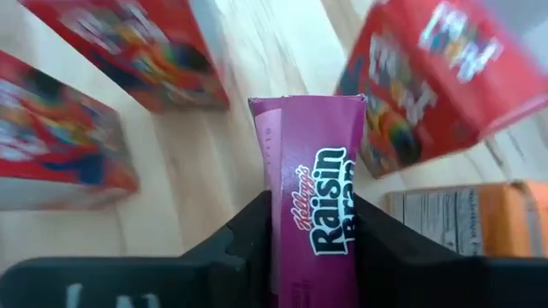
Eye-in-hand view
**Is the spot at pixel column 124, row 125 more than 10 cm from where the picture was taken?**
yes

**how far between the spot at pixel column 502, row 104 and the spot at pixel column 448, row 44
A rough figure will do.**
Roughly 3 cm in a straight line.

**Can you see whether the spot at pixel column 448, row 44 or the spot at pixel column 409, row 224 is farther from the camera?**
Farther: the spot at pixel column 409, row 224

**Can you see whether the spot at pixel column 74, row 179 or the spot at pixel column 153, row 198 is farther from the camera?**
Looks like the spot at pixel column 153, row 198.

**Nearer to camera: the spot at pixel column 129, row 64, or the spot at pixel column 502, row 104?**
The closer one is the spot at pixel column 502, row 104.

